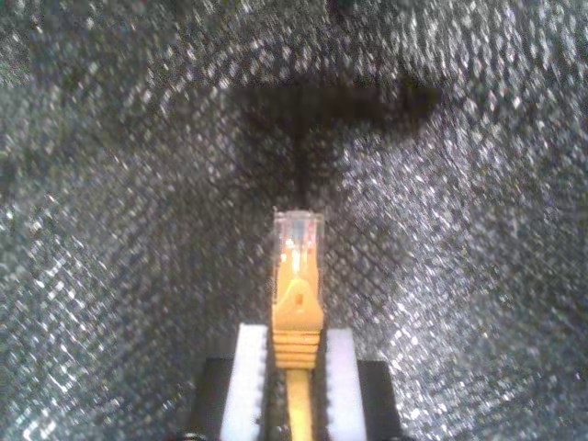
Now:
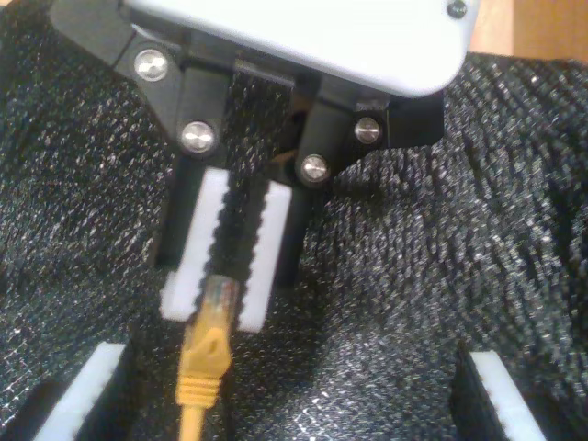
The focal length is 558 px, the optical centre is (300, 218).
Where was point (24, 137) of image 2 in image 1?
out of view
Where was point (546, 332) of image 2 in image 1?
out of view
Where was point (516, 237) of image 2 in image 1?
out of view
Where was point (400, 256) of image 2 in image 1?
[489, 70]
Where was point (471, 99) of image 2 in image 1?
out of view
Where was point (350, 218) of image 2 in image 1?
[418, 28]
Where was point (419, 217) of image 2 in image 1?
[511, 13]
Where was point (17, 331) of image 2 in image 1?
[38, 222]
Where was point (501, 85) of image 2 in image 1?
out of view
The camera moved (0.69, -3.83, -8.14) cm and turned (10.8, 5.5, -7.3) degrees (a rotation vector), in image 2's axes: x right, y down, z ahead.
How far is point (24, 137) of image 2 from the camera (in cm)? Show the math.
Same point in image 1: out of view, so can't triangulate
Depth by eye: about 42.8 cm
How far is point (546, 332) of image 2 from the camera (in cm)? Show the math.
Same point in image 1: out of view, so can't triangulate
Depth by eye: about 41.4 cm
